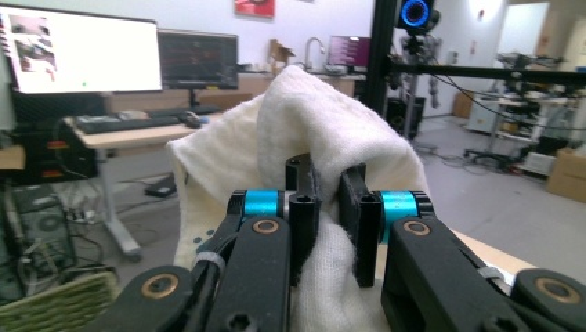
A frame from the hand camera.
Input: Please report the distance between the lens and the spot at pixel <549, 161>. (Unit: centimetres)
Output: approx. 274 centimetres
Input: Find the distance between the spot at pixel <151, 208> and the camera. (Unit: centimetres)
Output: approx. 201 centimetres
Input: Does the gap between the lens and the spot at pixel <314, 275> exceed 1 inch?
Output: yes
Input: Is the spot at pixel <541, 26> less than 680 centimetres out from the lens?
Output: yes
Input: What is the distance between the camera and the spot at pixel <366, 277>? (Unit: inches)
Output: approx. 3 inches
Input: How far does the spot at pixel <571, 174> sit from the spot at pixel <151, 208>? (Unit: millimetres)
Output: approx. 3266 millimetres
